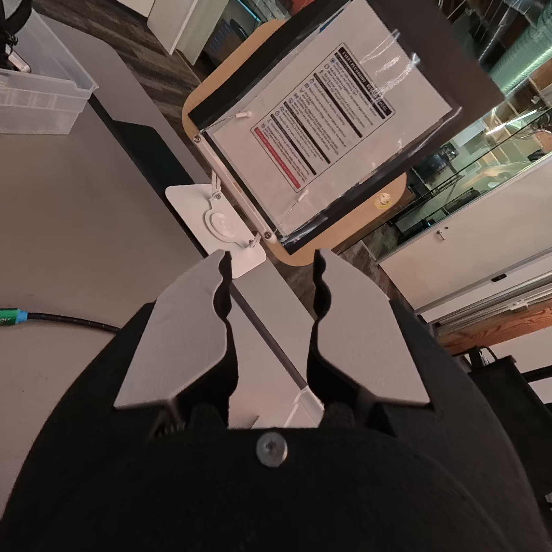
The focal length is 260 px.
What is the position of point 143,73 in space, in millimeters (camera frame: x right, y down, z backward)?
(-1101, -1685, -2124)

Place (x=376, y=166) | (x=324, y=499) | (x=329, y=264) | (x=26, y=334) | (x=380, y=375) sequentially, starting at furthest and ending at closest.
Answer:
(x=376, y=166)
(x=26, y=334)
(x=329, y=264)
(x=380, y=375)
(x=324, y=499)

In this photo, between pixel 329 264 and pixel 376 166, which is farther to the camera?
pixel 376 166

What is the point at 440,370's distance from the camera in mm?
70

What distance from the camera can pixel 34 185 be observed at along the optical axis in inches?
13.43

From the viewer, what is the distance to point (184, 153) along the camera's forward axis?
0.61 meters

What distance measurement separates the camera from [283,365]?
0.49m

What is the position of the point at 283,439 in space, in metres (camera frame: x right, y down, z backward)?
(0.002, 0.032, -0.053)

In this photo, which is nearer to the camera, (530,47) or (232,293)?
(232,293)

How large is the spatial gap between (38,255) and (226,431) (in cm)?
37.0

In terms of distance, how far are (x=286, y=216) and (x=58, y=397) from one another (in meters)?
0.34

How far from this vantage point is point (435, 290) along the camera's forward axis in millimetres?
3793

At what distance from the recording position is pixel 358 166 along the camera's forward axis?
386 mm

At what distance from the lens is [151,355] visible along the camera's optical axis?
2.92 inches

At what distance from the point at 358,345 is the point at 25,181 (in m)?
0.46

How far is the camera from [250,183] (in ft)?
1.37

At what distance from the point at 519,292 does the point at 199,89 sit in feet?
16.16

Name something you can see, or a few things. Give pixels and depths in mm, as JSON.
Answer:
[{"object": "bin", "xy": [27, 106], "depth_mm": 329}, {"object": "grey table", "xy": [63, 208], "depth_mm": 353}, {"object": "framed sign", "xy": [321, 143], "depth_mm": 393}]
